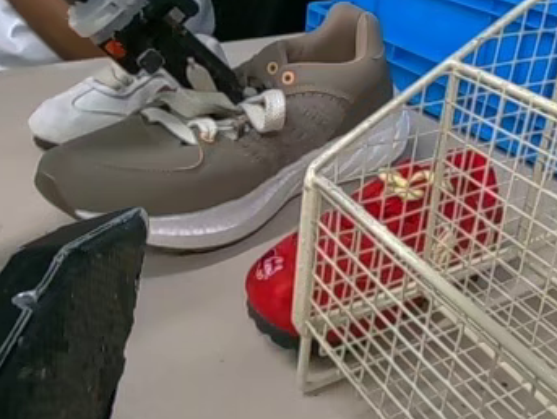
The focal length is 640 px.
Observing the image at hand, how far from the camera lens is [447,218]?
0.972ft

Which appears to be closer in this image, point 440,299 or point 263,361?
point 440,299

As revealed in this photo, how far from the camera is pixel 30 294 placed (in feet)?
0.23

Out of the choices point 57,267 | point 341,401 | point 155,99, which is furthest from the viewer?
point 155,99

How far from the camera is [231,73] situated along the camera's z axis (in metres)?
0.39

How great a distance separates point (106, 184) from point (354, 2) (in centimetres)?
42.0

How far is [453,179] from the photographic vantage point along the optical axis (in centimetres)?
31.6

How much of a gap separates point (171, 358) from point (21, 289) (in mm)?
241

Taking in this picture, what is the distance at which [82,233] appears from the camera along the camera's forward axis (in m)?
0.09

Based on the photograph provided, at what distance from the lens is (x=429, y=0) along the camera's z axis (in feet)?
1.89

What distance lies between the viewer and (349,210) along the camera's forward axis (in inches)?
8.87

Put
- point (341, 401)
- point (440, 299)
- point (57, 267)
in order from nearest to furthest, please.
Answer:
point (57, 267)
point (440, 299)
point (341, 401)

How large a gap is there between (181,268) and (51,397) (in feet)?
0.96

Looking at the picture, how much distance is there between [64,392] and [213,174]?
0.29 metres

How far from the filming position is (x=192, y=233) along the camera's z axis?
1.183ft

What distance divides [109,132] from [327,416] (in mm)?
201

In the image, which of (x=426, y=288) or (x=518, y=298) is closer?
(x=426, y=288)

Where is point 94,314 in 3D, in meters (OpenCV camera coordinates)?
(-0.023, 0.013, 0.083)

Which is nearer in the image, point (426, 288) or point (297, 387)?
point (426, 288)

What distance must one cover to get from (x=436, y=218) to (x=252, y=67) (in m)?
0.18

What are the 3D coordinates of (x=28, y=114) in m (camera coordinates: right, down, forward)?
(-0.205, -0.079, 0.534)

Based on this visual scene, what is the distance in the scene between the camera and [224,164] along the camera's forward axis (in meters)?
0.36

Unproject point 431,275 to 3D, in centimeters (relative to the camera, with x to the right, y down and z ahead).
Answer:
(4.7, 2.0, 19.6)
